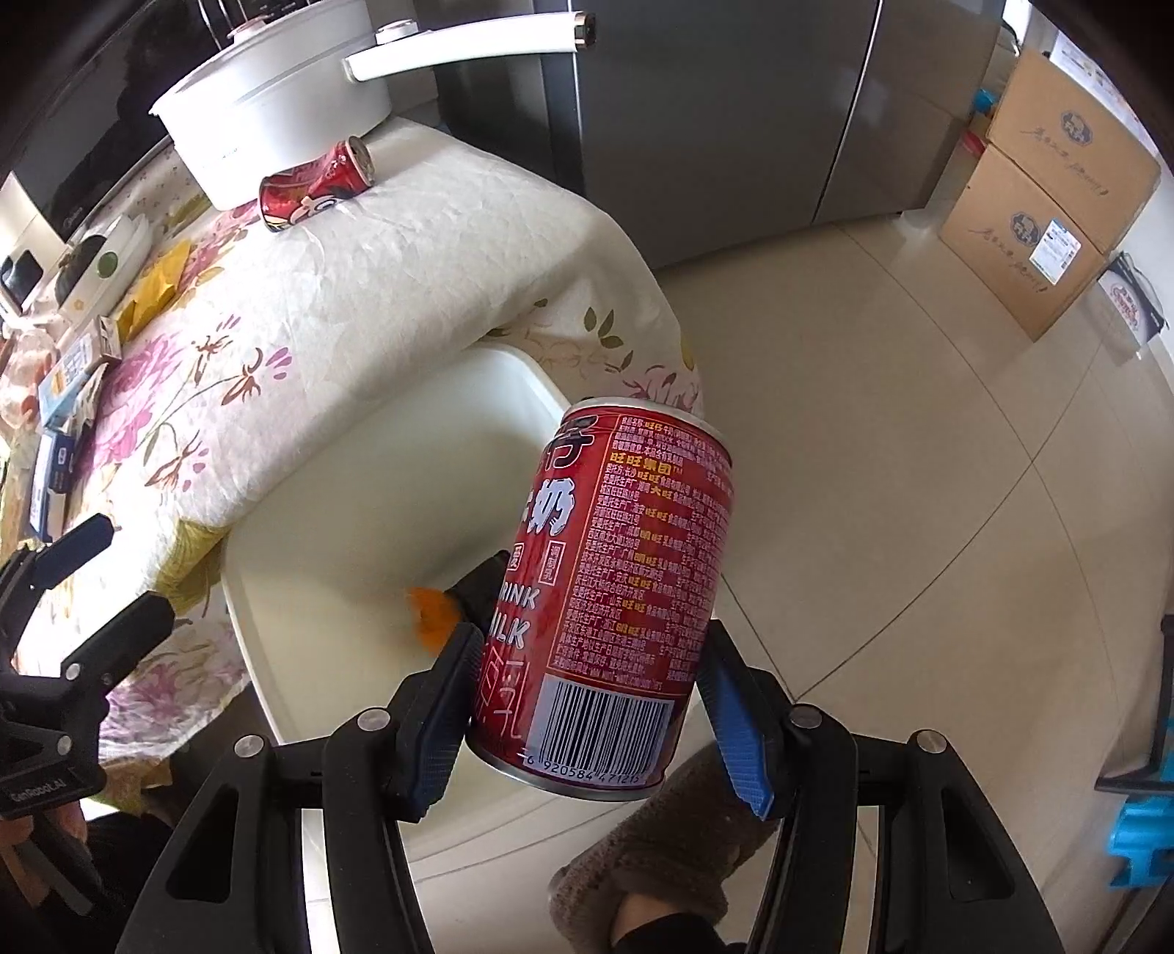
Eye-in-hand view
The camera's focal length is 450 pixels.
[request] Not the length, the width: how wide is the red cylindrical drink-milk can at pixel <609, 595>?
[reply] Approx. 4.6 cm
